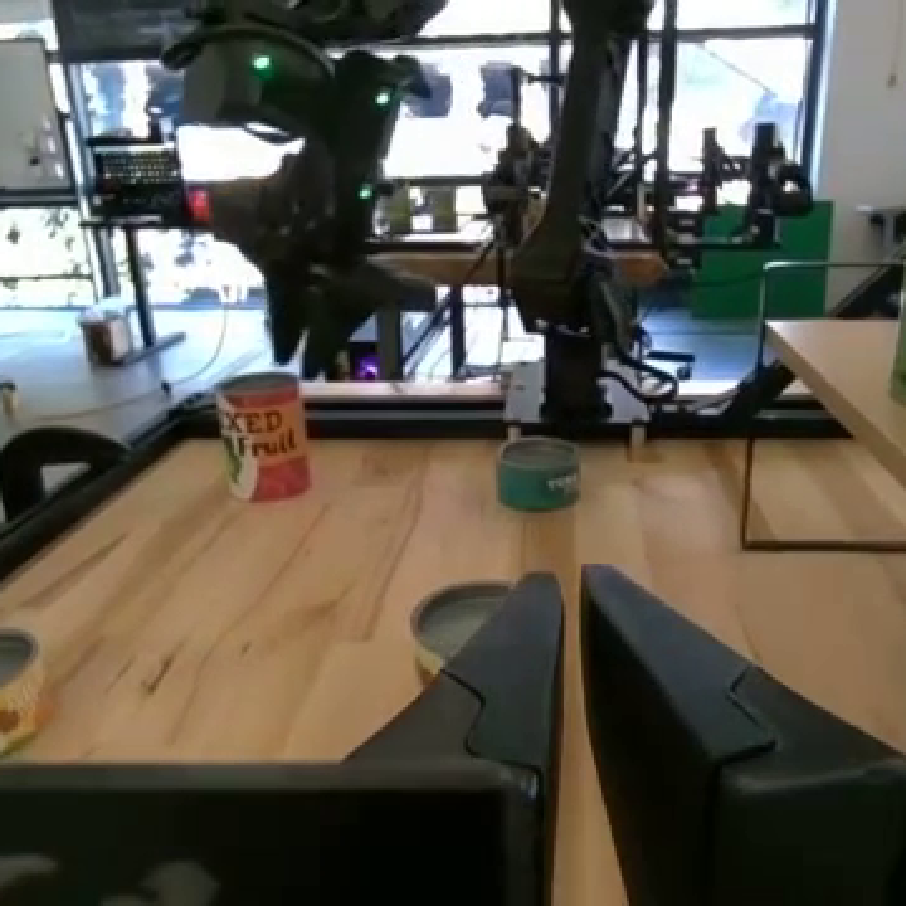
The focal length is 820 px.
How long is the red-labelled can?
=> Roughly 9.6 centimetres at its longest.
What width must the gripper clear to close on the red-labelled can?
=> Roughly 5.9 centimetres.
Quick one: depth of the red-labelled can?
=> Close to 60.2 centimetres.
